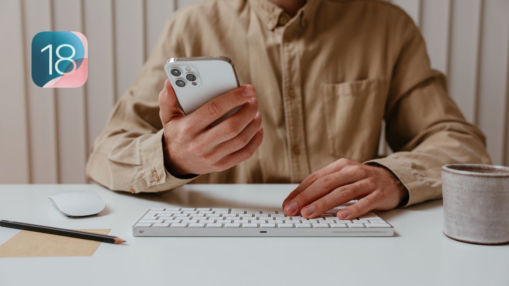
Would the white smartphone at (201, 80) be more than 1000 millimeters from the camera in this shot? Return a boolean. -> False
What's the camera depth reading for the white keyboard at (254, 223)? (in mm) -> 514 millimeters
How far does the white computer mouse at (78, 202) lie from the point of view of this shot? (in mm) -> 581 millimeters
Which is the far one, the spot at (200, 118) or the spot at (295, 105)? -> The spot at (295, 105)
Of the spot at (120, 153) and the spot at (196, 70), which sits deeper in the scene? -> The spot at (120, 153)
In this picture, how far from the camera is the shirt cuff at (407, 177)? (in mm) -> 637 millimeters
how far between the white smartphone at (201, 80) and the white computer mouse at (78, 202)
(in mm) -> 210 millimeters
